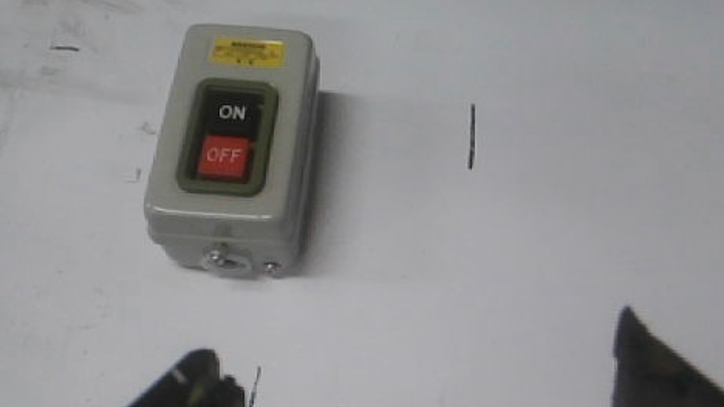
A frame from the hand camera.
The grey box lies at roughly 11.7 in from the camera.
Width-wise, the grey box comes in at 2.4 in.
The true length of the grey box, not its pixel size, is 4.2 in.
